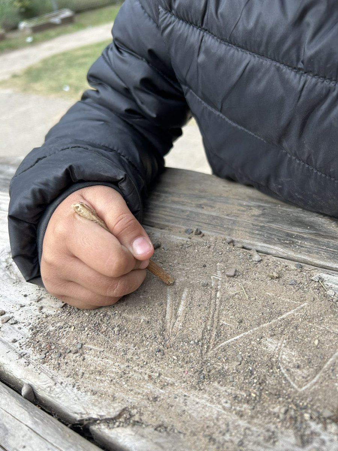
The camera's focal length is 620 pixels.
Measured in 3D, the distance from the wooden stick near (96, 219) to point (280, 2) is 14.7cm.
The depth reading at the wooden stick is 31.9cm.
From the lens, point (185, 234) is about 37.7cm away.
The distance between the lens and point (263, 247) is 35.5cm.
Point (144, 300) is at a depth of 32.9cm.
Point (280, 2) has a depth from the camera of 32.1cm.
